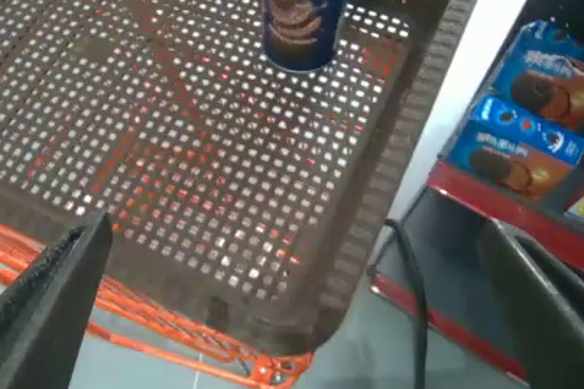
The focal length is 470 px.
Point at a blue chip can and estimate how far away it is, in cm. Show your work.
Location: (301, 28)
Endpoints: (263, 32), (337, 32)
Apparent size = 337 - 263 = 74 px
Physical size: about 5.7 cm
Distance from the camera = focal length * physical size / apparent size = 470 * 5.7 / 74 = 36.2 cm
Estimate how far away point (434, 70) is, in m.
0.301
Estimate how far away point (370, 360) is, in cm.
108.6
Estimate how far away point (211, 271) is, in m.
0.339
